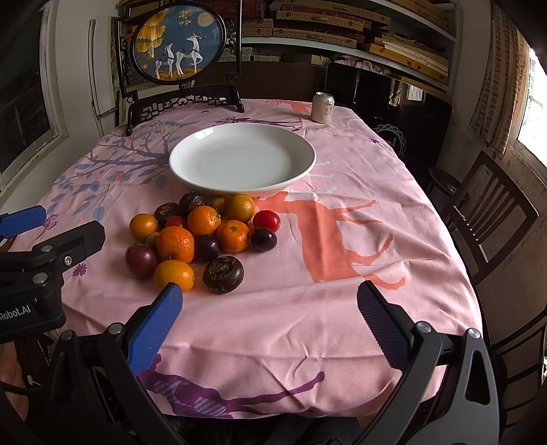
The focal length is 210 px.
In the picture, is the dark brown fruit @ (141, 257) further left or further right than the drink can @ (323, 102)?
left

State whether the dark wrinkled fruit @ (223, 274) lies to the right or left of the drink can @ (323, 102) as seen in the image.
left

With respect to the white plate @ (253, 160), what is the relative position of the dark wrinkled fruit @ (223, 274) along the camera's left/right, up/down and forward/back axes? Measure in m. Positive means right and down and forward.
[-0.014, 0.165, -0.182]

If a person carried the dark wrinkled fruit @ (223, 274) to the drink can @ (323, 102), would they be moving it farther from the camera or closer to the camera?
farther

Okay, so there's the dark brown fruit @ (141, 257). Is the white plate @ (253, 160) farther from the camera than that, or closer?
farther

